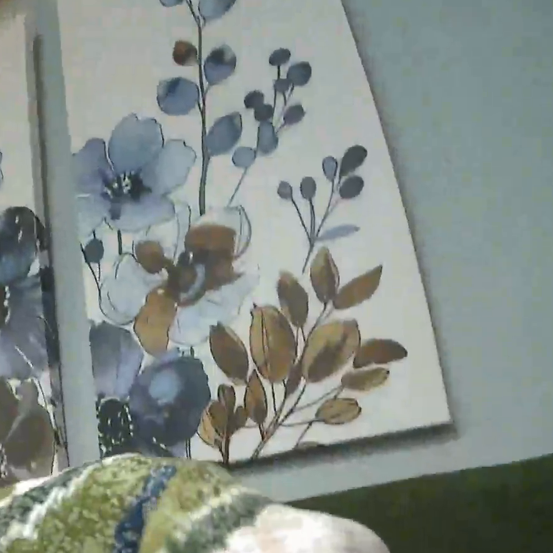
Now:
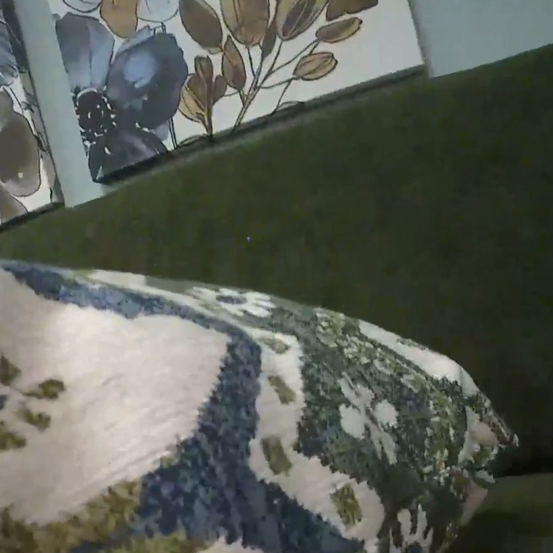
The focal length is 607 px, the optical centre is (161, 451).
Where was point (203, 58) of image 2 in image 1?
[227, 387]
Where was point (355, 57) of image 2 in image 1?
[380, 408]
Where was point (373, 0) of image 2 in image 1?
[402, 352]
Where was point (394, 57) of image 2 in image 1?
[420, 413]
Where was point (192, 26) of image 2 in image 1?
[220, 355]
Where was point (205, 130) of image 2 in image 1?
[221, 457]
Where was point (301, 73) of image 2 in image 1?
[323, 416]
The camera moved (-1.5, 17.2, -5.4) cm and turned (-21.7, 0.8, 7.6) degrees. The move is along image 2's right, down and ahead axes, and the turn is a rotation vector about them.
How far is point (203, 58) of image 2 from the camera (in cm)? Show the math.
In image 1: (227, 387)
Lens distortion: too large to triangulate
Depth by eye ≈ 98.9 cm
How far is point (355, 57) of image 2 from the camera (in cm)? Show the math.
In image 1: (380, 408)
Lens distortion: too large to triangulate
Depth by eye ≈ 89.6 cm
